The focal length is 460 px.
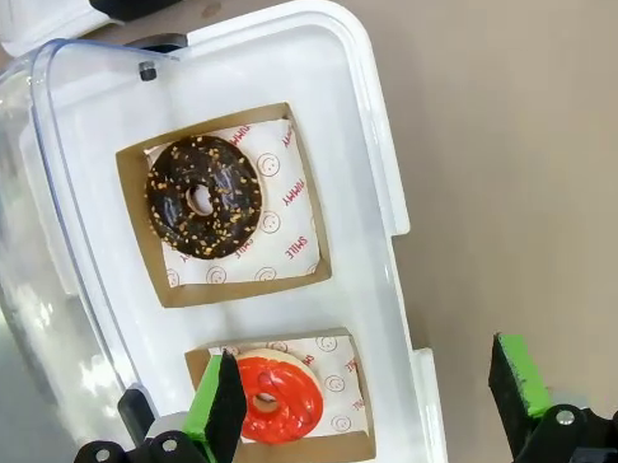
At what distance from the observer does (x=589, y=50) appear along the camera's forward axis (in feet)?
0.982

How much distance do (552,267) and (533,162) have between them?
0.092 m

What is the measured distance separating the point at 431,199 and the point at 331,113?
10.1 centimetres

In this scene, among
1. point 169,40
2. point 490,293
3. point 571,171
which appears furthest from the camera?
point 490,293

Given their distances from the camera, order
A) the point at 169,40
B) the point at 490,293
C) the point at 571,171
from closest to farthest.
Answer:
the point at 169,40 < the point at 571,171 < the point at 490,293

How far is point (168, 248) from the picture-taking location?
0.361 metres

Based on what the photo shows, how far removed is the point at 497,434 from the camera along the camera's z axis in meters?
0.393

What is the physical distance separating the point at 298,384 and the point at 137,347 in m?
0.158

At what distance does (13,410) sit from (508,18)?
88.00 inches

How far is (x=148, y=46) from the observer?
0.902 ft

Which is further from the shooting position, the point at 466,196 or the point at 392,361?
the point at 392,361

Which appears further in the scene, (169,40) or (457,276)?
(457,276)

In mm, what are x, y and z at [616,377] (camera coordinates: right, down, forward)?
(300, 146, 365)

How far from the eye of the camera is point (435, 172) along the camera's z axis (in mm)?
340

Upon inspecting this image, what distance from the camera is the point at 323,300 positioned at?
1.208 ft

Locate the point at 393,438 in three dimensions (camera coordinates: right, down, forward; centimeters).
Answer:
(7.7, 19.2, 39.4)

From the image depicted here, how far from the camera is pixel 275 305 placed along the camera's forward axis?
0.374 metres

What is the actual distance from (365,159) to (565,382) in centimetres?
28.3

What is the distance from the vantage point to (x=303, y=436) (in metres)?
0.374

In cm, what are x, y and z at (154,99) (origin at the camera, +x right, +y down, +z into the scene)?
(-12.2, -10.3, 33.9)

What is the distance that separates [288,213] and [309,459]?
0.225 meters

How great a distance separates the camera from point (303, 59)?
32.0 cm
